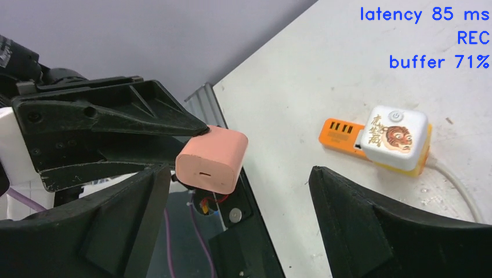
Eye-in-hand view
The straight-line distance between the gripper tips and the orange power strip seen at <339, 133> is 32.5 centimetres.
